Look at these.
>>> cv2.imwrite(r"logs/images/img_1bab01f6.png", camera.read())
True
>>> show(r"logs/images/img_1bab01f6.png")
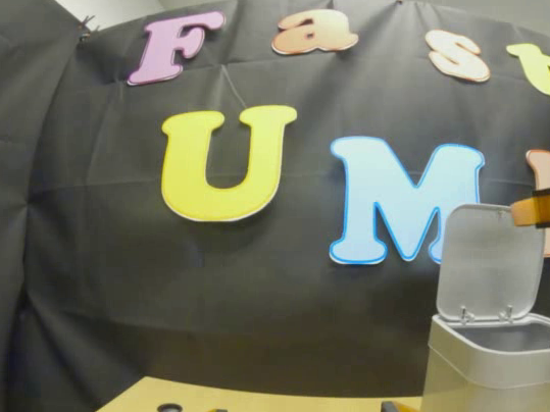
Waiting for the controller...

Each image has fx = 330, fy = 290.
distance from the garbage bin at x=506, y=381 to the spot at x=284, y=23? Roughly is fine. Straight line: 105 cm.
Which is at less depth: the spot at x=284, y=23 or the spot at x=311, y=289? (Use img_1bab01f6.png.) The spot at x=311, y=289 sits closer.
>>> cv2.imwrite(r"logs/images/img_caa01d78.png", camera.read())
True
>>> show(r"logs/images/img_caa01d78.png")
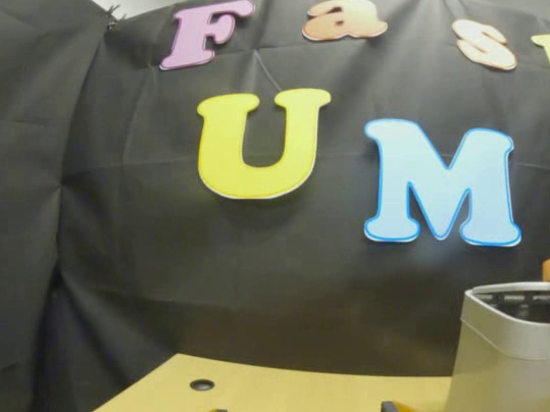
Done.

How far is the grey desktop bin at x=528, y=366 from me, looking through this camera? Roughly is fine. Depth: 25 cm.
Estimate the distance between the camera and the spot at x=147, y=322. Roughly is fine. About 81 cm from the camera.
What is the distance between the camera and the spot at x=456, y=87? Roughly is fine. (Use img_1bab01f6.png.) Maybe 75 cm.
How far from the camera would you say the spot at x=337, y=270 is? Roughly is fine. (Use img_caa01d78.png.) Around 73 cm.
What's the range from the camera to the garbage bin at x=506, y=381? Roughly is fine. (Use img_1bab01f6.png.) I'd say 24 cm.
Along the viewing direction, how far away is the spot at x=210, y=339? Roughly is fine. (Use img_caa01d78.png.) Approximately 77 cm.
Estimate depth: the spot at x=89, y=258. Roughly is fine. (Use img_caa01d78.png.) That's 85 cm.
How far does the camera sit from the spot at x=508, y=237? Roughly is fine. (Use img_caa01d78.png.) Roughly 62 cm.
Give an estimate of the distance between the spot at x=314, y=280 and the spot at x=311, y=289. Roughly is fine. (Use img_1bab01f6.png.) They're about 2 cm apart.
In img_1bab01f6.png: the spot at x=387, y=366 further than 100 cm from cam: nope
